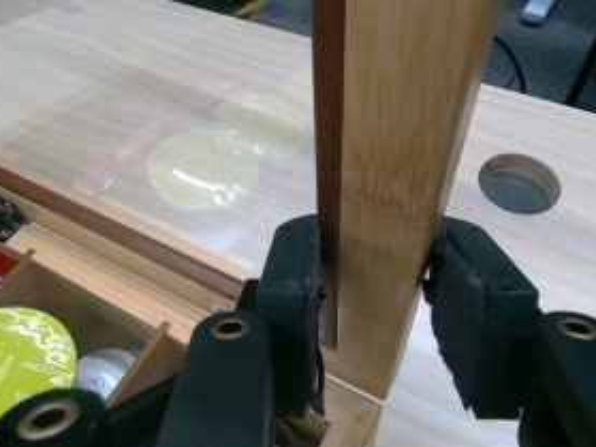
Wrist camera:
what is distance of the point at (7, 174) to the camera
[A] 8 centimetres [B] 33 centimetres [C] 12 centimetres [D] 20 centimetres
[D]
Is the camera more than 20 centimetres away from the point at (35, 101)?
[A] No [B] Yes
[B]
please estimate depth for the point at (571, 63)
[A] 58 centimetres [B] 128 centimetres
[B]
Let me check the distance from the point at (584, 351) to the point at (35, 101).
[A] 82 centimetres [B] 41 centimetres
[B]
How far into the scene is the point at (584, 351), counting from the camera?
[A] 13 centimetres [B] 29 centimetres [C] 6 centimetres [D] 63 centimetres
[C]
